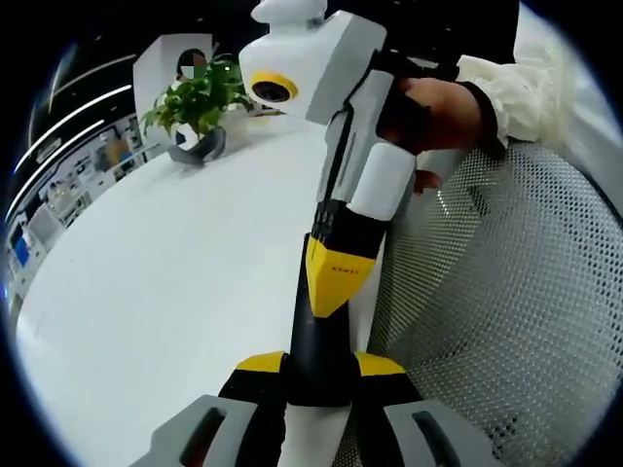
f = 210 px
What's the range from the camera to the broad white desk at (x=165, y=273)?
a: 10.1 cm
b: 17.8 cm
b
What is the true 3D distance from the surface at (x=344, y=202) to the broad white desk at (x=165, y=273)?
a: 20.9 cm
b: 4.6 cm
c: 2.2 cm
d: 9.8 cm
a
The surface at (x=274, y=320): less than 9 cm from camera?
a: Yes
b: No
b
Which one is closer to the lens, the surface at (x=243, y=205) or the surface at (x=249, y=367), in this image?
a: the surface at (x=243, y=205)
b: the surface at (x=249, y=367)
b
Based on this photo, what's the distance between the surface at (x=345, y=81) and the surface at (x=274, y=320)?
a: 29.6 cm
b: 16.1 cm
b
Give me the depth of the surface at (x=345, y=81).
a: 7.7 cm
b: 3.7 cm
a
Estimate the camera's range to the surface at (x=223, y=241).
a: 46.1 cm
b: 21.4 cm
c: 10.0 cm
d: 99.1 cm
b
